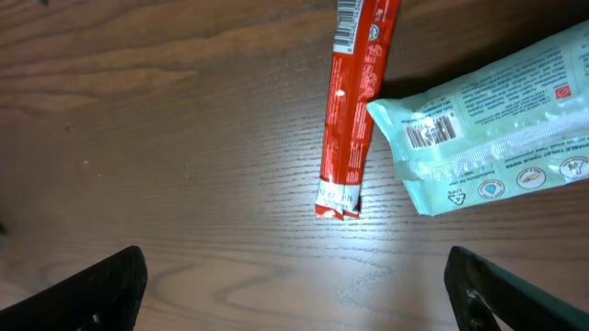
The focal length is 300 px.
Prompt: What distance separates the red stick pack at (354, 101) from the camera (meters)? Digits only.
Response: 0.177

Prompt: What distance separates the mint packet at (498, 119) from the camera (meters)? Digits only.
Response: 0.146

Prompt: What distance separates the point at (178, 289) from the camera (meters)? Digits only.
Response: 0.334

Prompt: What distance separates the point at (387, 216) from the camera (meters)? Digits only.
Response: 0.215

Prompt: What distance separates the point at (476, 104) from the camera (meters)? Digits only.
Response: 0.146

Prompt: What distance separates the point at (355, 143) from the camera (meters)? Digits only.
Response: 0.189

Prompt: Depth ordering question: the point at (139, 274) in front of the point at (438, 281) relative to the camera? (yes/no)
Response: yes

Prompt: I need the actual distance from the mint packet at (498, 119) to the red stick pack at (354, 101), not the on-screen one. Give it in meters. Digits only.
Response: 0.073

